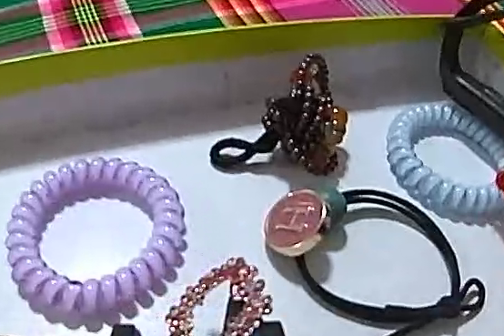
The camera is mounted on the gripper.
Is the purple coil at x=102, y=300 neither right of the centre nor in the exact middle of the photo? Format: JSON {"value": "yes"}
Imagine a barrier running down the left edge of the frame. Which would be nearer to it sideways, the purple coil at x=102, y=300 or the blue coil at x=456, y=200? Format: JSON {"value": "the purple coil"}
